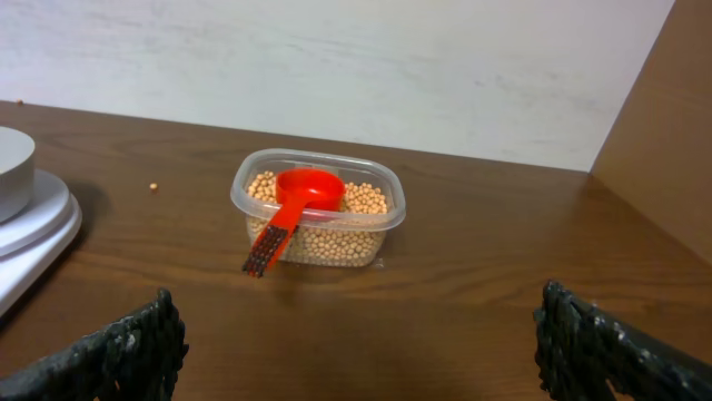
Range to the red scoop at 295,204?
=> The camera is 293 millimetres from the red scoop at 295,204.
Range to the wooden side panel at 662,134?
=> The camera is 582 millimetres from the wooden side panel at 662,134.
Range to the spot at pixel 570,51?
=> The camera is 596 millimetres from the spot at pixel 570,51.
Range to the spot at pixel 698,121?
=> The camera is 533 millimetres from the spot at pixel 698,121.
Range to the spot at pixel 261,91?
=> The camera is 569 millimetres from the spot at pixel 261,91.
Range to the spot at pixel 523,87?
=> The camera is 618 millimetres from the spot at pixel 523,87.
